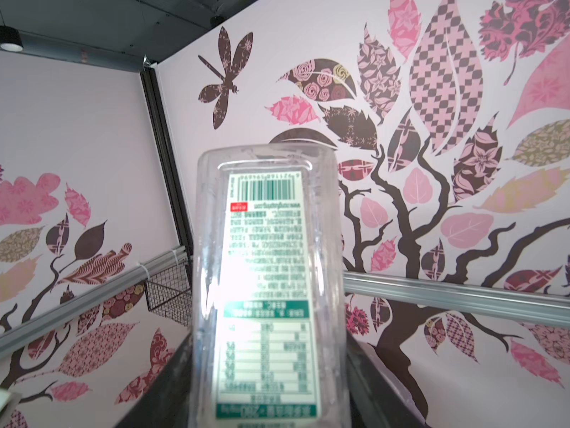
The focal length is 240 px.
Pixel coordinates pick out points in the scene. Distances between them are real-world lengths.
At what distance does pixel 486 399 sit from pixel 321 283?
0.592 m

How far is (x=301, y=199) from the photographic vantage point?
86mm

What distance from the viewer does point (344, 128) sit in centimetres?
44.0

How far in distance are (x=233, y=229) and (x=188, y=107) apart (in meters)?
0.632

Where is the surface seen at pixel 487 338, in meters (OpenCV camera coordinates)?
(0.339, 0.194, 0.439)

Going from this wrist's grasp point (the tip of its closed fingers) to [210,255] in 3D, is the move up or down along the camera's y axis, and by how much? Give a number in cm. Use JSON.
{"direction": "up", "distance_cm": 3.3}

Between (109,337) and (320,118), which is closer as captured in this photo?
(320,118)

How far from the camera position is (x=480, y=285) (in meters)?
0.417

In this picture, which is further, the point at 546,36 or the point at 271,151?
the point at 546,36

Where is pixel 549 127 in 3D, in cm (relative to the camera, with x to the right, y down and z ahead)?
(33.1, -10.3, 32.3)

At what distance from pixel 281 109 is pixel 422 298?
412 millimetres

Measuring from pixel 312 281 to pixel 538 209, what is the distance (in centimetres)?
43.5

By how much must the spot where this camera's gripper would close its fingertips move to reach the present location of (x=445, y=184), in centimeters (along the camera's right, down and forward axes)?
(25.9, -9.1, 29.8)

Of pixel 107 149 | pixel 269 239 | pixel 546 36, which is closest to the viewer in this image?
pixel 269 239

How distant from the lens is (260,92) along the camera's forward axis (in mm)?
495

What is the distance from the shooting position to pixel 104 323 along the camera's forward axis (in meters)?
0.566

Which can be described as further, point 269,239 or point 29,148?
point 29,148

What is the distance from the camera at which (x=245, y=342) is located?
73mm

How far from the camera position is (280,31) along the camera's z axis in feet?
1.444

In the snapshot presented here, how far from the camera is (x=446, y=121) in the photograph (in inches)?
14.50

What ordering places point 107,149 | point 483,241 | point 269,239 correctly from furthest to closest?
point 107,149 → point 483,241 → point 269,239

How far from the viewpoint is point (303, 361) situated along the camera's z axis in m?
0.072

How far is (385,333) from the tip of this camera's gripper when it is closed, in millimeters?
518

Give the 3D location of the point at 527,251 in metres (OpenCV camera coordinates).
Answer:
(0.346, 0.050, 0.375)

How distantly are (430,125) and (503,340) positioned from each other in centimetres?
35.1

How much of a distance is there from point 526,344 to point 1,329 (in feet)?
2.972

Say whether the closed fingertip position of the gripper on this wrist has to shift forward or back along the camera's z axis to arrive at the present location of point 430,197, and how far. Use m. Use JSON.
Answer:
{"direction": "forward", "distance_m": 0.314}
